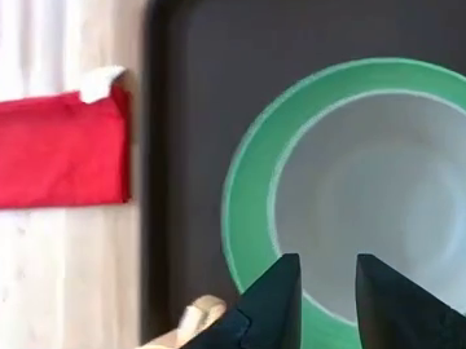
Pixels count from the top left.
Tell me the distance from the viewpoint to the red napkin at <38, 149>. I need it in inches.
17.1 inches
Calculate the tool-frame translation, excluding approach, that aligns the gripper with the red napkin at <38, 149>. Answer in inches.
11.0 inches to the left, 1.5 inches down
